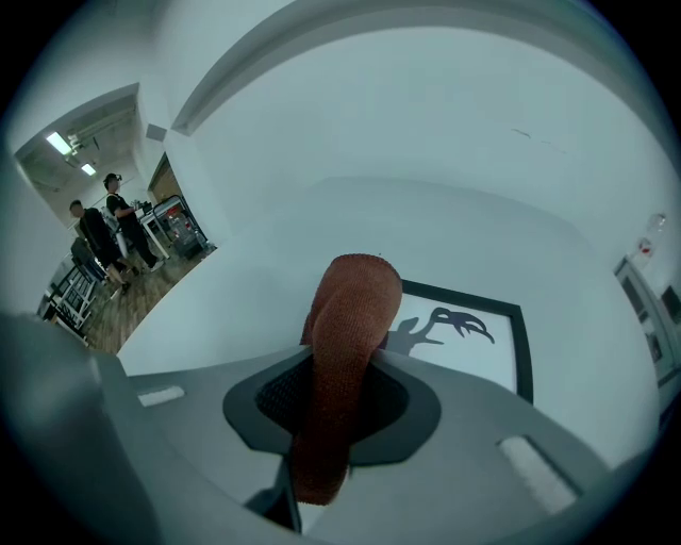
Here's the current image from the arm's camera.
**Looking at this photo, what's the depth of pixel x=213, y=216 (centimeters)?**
137.8 centimeters

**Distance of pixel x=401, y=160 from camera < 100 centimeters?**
yes

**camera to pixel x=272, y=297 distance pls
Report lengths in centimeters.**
21.0 centimeters

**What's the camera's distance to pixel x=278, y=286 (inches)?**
8.7 inches

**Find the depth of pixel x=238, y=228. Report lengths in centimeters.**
127.1 centimeters

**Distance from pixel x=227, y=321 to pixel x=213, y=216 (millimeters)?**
1772 millimeters

